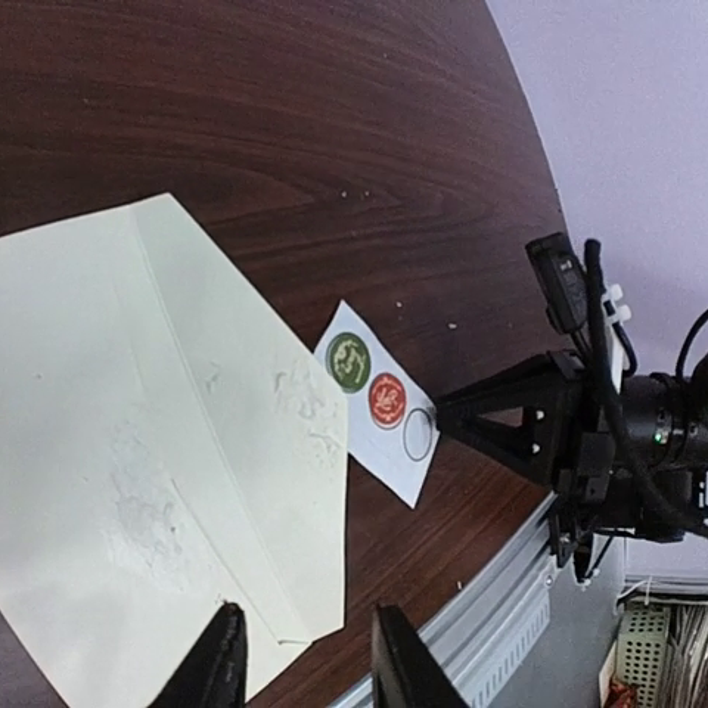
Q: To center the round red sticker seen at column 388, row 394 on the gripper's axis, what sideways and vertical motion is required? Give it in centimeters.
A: It's 4.6 cm to the right and 4.4 cm down in the gripper's frame.
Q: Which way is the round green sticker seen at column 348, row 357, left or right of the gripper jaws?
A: Should be right.
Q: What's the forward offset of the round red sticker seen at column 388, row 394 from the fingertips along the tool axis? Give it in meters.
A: Around 0.191 m forward.
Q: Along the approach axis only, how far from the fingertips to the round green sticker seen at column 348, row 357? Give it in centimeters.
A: Something like 18.2 cm.
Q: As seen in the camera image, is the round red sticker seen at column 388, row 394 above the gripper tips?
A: Yes.
